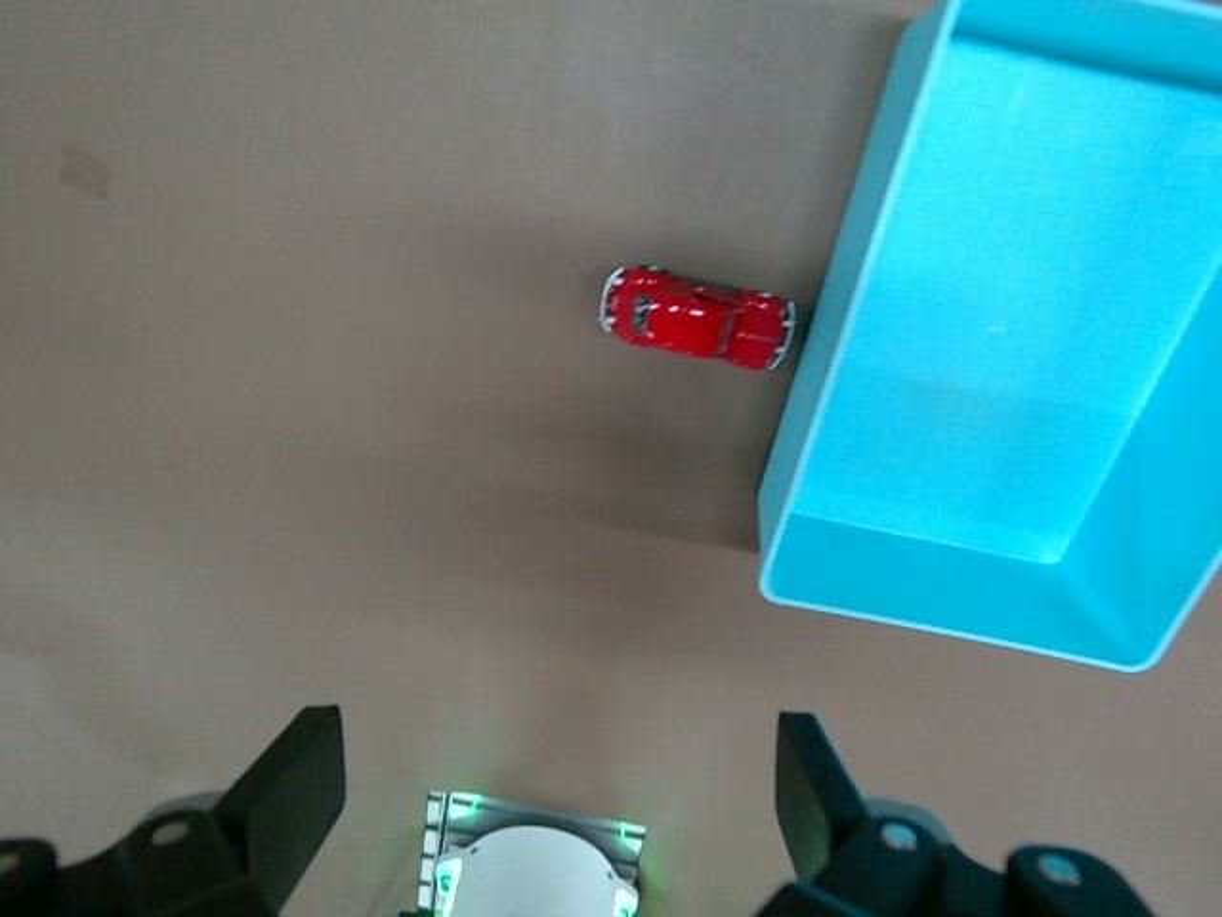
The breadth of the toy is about 4.3 cm.
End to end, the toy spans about 11.4 cm.
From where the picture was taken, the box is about 46.3 cm away.
